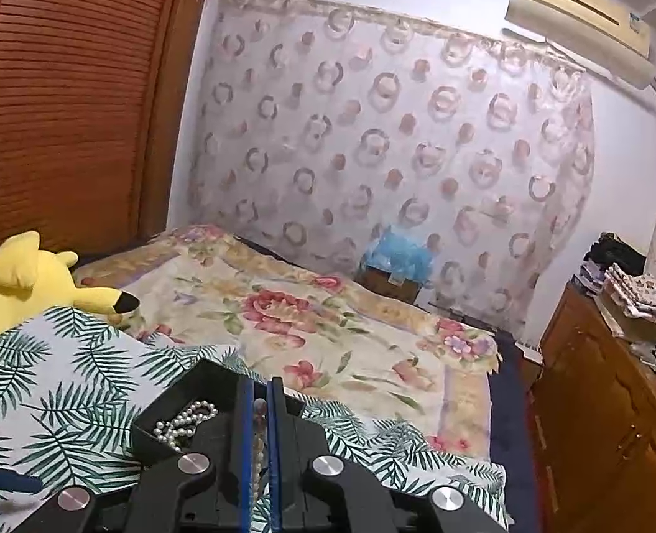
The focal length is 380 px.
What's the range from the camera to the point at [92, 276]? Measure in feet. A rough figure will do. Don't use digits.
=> Three feet.
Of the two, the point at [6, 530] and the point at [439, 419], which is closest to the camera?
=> The point at [6, 530].
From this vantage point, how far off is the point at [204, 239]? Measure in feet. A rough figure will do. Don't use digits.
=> Five feet.
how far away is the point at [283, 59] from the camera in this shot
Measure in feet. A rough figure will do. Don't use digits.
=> Six feet.
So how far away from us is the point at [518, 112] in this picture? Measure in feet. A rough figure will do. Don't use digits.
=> Six feet.
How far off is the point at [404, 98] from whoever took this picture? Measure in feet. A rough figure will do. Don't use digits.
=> Six feet.
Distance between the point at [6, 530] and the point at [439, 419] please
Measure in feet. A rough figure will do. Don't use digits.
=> Three feet.
